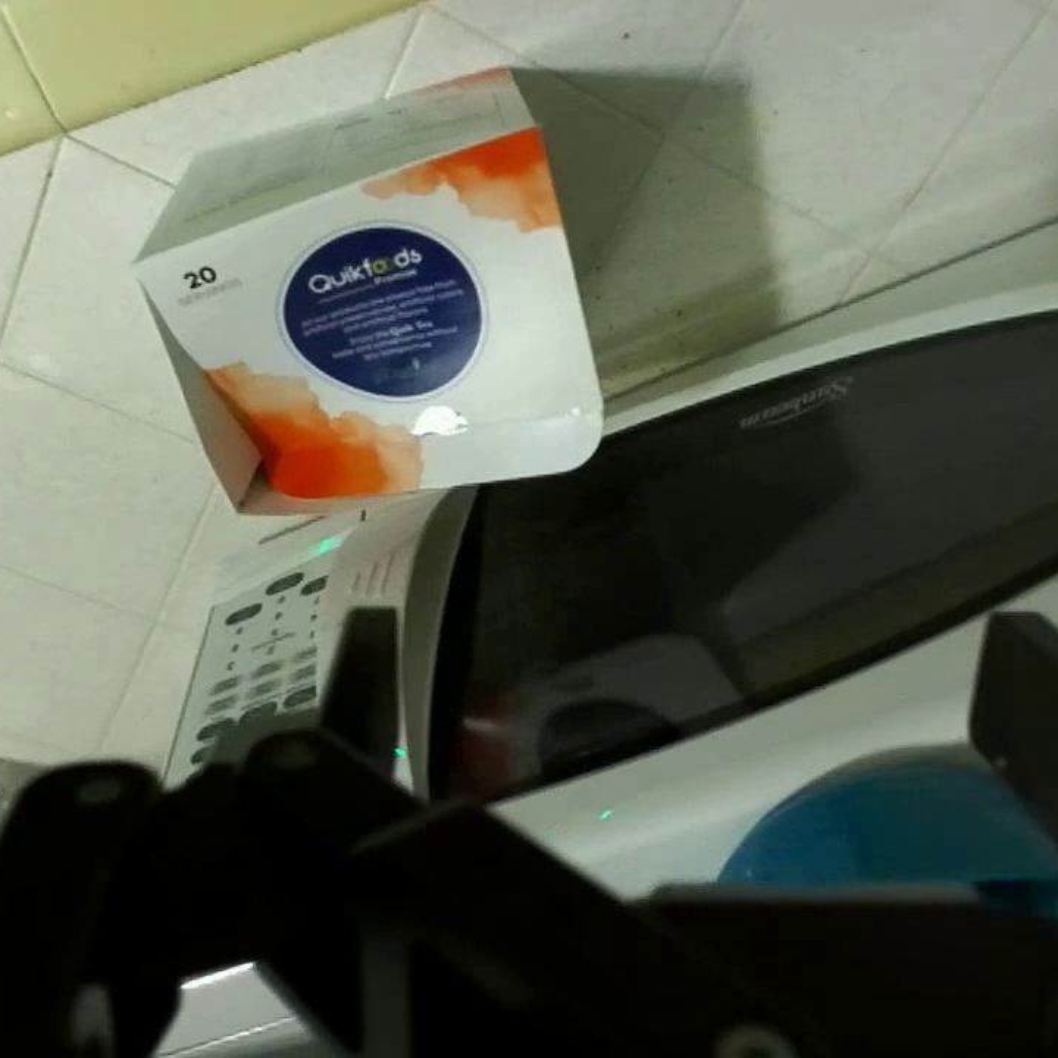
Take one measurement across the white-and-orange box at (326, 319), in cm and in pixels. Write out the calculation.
Real size ≈ 13.3 cm
Edges: (170, 359), (569, 259)
Apparent size = √((569 - 170)² + (359 - 259)²) = 411 px
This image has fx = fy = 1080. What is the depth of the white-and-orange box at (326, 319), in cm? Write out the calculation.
Distance = focal length · real size / apparent size = 1080 · 13.3 / 411 = 34.9 cm
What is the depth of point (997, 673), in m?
0.155
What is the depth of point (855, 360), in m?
0.429
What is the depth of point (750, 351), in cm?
45.9
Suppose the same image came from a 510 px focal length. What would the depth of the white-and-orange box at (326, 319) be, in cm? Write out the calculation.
Distance = focal length · real size / apparent size = 510 · 13.3 / 411 = 16.5 cm
